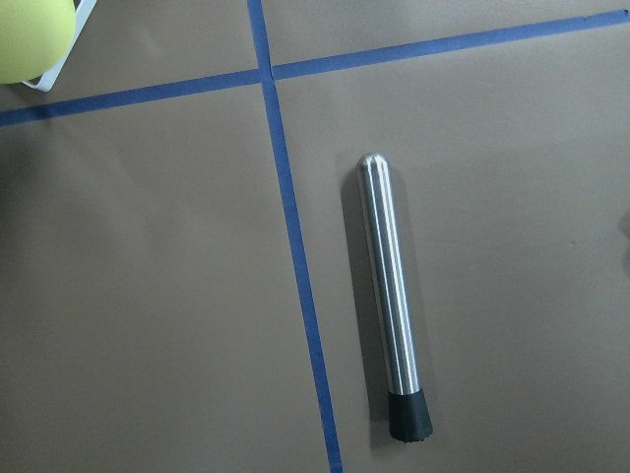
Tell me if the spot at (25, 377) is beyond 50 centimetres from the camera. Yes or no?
no
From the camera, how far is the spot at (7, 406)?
Its depth is about 34.0 centimetres.
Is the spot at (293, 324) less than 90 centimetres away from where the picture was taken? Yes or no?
yes
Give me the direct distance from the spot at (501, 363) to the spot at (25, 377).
approx 35.9 centimetres
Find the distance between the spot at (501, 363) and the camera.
The depth is 35.4 centimetres.
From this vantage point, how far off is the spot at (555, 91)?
33.4 centimetres or so.
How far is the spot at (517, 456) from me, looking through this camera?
Close to 36.2 centimetres.
